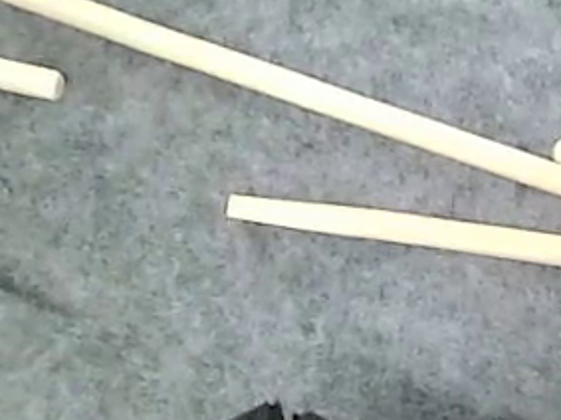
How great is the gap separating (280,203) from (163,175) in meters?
0.023

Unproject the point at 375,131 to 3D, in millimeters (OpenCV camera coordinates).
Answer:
(18, -15, 173)

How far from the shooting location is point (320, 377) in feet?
0.517

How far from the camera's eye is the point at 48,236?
0.168 metres

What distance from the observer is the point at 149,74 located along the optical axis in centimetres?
17.9

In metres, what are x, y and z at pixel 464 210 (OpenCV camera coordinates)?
(0.035, 0.000, 0.168)

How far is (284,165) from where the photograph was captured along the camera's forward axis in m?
0.172

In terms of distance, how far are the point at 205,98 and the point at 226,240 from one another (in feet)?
0.097

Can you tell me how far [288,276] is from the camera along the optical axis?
0.164m

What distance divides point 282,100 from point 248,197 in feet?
0.071

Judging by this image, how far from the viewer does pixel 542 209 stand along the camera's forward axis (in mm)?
168

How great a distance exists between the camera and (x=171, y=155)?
0.568 ft

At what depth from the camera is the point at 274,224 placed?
0.167 meters

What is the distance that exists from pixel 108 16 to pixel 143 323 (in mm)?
62

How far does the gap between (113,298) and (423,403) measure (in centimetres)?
5.9

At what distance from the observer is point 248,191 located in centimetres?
17.0

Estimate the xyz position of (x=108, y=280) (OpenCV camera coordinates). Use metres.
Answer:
(-0.031, 0.013, 0.165)
